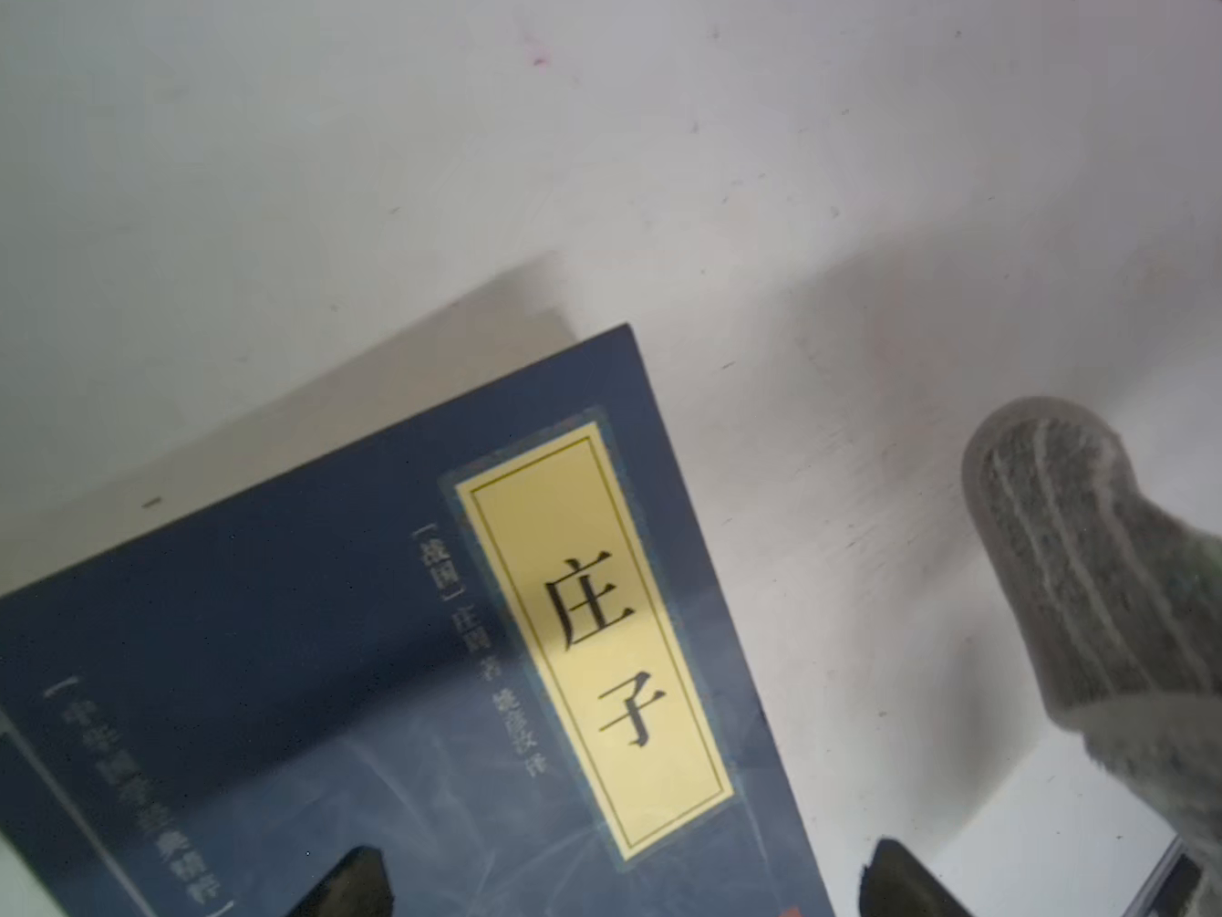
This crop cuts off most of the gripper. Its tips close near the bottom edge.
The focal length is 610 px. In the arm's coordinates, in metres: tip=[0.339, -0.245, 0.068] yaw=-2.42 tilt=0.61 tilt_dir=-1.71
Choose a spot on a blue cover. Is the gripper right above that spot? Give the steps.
Blue cover: at (212, 711)
Spot straight below the gripper: (550, 774)
Gap right in the image ≈ -0.058 m
Gap up in the image ≈ 0.020 m
Image right, in the arm's axes = (cos(yaw), sin(yaw)) = (cos(-2.42), sin(-2.42)) = (-0.751, -0.661)
Image up, in the arm's axes = (-sin(yaw), cos(yaw)) = (0.661, -0.751)
Move = gap right × image right + gap up × image up = -0.058 × (-0.751, -0.661) + 0.020 × (0.661, -0.751) = (0.057, 0.023) m
Goal = tip + move = (0.339, -0.245) + (0.057, 0.023) = (0.396, -0.222) m
Distance to move = √(0.057² + 0.023²) = 0.061 m
Lined up (within 0.02 m)? 0.061 ≥ 0.02, so no
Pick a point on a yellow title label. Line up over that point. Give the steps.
Yellow title label: at (546, 505)
Spot straight below the gripper: (550, 774)
Gap right in the image ≈ -0.002 m
Gap up in the image ≈ 0.052 m
Image right, in the arm's axes = (cos(yaw), sin(yaw)) = (cos(-2.42), sin(-2.42)) = (-0.751, -0.661)
Image up, in the arm's axes = (-sin(yaw), cos(yaw)) = (0.661, -0.751)
Move = gap right × image right + gap up × image up = -0.002 × (-0.751, -0.661) + 0.052 × (0.661, -0.751) = (0.036, -0.038) m
Goal = tip + move = (0.339, -0.245) + (0.036, -0.038) = (0.375, -0.283) m
Distance to move = √(0.036² + (-0.038)²) = 0.052 m
Lined up before the move (within 0.02 m)? 0.052 ≥ 0.02, so no
